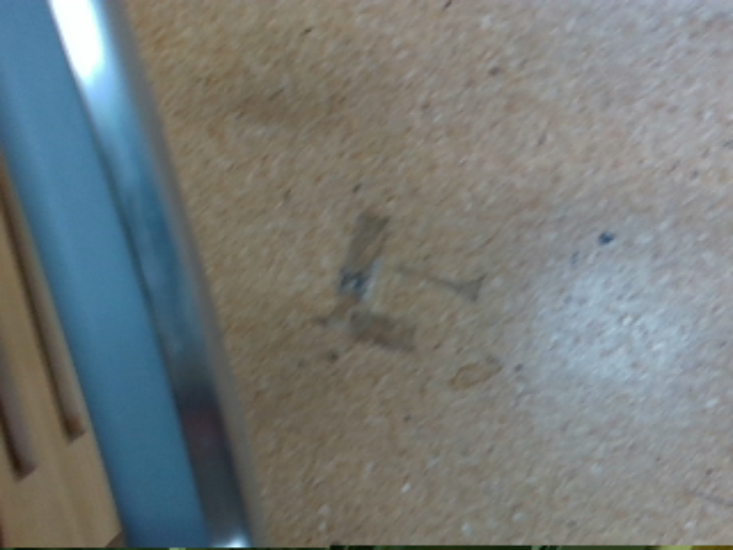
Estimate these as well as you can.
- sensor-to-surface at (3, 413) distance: 9.0 inches.
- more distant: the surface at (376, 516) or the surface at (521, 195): The surface at (376, 516).
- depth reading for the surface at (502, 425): 9.3 inches.
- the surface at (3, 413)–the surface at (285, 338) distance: 3.7 inches.
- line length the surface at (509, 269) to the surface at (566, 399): 1.9 inches.
